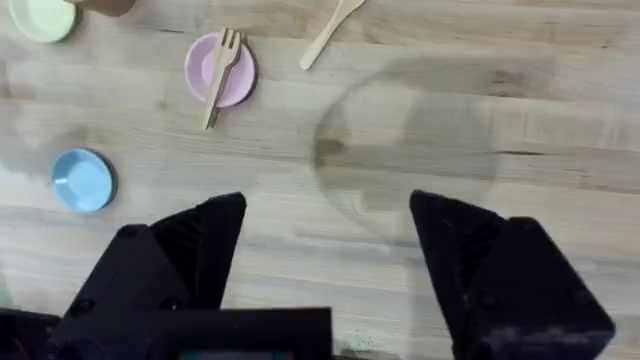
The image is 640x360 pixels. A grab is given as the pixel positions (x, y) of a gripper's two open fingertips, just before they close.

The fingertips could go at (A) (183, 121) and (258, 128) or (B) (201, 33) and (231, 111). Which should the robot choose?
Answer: B

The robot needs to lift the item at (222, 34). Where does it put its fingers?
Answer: [[183, 75], [260, 81]]

